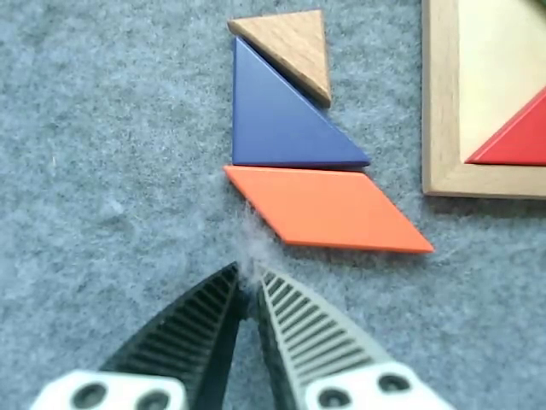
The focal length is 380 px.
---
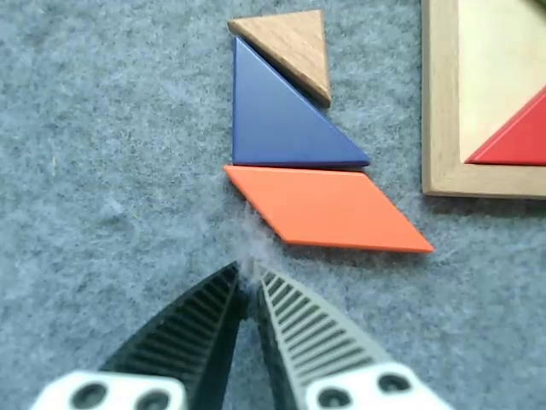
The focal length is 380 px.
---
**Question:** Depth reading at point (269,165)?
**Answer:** Estimated at 13.1 centimetres.

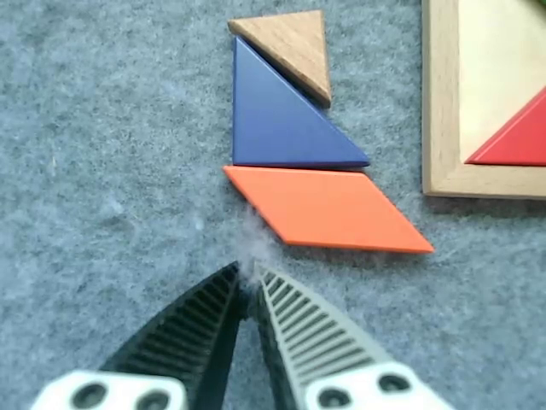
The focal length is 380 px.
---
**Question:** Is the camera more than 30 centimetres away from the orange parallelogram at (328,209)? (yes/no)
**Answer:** No

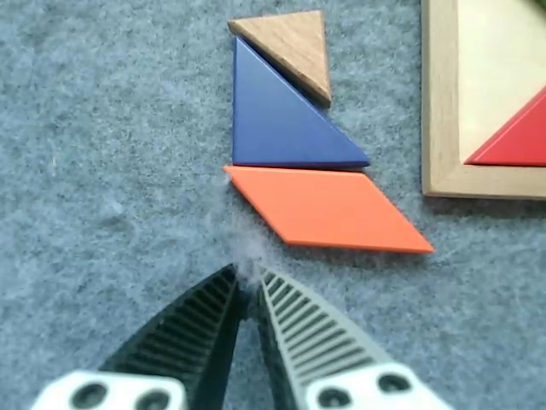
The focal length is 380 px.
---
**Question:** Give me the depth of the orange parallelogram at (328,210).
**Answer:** It's 12.5 centimetres away.

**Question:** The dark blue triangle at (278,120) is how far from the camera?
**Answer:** The depth is 13.1 centimetres.

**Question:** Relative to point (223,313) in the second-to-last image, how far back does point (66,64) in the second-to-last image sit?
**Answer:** Point (66,64) in the second-to-last image is farther by 4.3 centimetres.

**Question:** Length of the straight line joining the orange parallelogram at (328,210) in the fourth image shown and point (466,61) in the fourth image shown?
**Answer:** Roughly 7.2 centimetres.

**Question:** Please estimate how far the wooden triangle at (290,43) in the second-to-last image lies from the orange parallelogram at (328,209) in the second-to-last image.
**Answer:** approx 5.9 centimetres

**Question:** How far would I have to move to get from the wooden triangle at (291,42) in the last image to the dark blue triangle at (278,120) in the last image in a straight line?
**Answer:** Approximately 2.8 centimetres.

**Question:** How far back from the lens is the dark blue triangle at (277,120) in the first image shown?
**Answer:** I'd say 13.1 centimetres.

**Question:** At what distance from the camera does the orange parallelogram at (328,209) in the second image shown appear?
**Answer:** 12.5 centimetres or so.

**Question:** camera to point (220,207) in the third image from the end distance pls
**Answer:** Somewhere near 13.7 centimetres.

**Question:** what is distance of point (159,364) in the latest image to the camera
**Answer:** Close to 8.4 centimetres.

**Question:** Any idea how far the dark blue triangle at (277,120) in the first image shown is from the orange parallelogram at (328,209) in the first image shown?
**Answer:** They're about 3.5 centimetres apart.

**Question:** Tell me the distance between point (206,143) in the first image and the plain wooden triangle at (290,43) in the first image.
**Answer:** The distance is about 4.5 centimetres.

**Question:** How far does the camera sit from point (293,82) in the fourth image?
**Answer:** About 13.6 centimetres.

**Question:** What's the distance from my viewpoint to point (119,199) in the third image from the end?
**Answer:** Depth: 13.9 centimetres.

